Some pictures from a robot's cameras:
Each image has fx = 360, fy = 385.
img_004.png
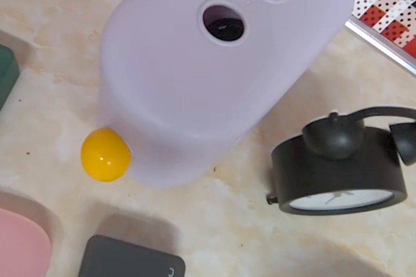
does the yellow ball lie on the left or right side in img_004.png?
Left
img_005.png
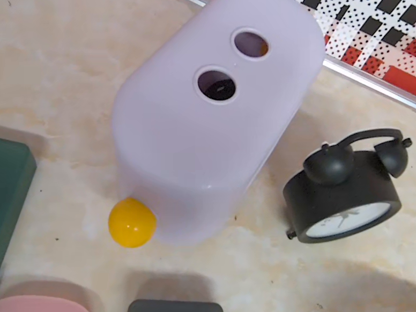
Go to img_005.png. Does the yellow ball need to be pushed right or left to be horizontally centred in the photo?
Right
